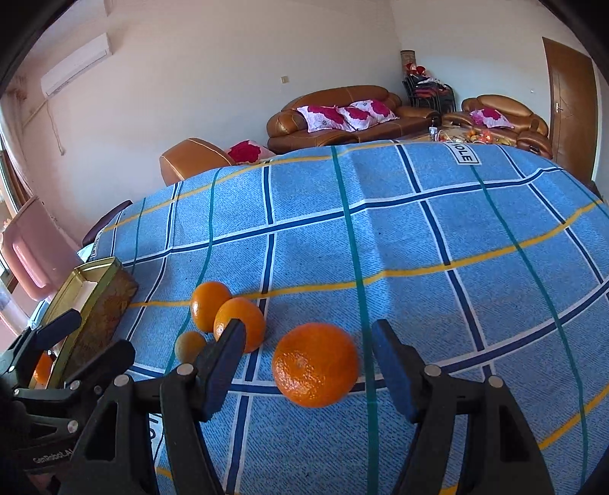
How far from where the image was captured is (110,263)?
23.6 centimetres

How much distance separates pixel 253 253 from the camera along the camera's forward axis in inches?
9.20

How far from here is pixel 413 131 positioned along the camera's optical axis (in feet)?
7.235

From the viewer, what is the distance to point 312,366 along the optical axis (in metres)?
0.103

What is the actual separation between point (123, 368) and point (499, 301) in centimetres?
25.1

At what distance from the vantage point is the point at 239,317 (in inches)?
5.66

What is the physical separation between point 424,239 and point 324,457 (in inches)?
7.06

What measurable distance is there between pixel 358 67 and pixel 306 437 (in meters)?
3.751

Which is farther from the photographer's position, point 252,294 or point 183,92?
point 183,92

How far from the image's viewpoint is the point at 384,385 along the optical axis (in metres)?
0.118

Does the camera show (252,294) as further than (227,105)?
No

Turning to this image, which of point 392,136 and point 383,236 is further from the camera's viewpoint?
point 392,136

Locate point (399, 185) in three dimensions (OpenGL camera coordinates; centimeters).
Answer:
(9.4, 7.9, -21.6)

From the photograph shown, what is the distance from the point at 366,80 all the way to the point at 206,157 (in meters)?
2.939

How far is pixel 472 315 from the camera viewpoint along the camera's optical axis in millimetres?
131

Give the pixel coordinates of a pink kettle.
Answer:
(34, 255)

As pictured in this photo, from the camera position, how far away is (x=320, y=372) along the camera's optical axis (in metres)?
0.102

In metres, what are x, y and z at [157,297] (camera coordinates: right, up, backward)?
(-0.173, -0.041, -0.228)
